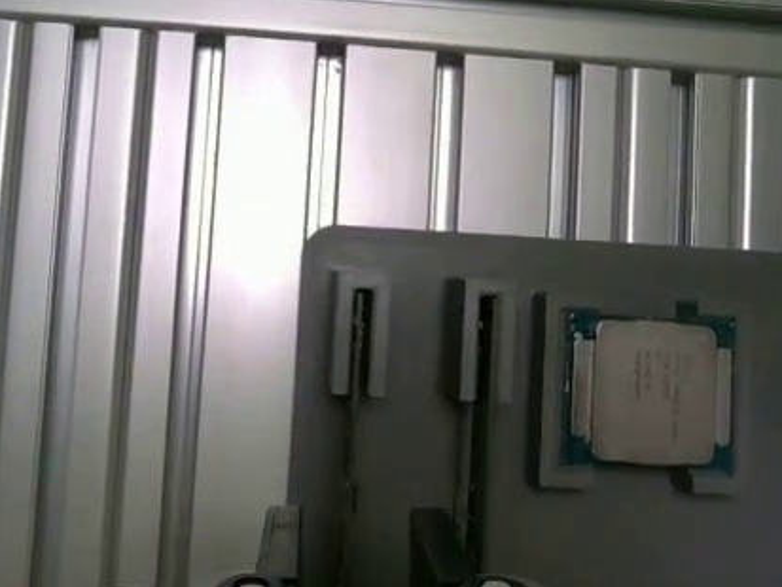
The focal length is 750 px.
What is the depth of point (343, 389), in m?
0.210
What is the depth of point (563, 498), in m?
0.231
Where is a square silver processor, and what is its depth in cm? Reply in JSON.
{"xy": [652, 402], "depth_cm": 22.0}
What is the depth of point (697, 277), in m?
0.237
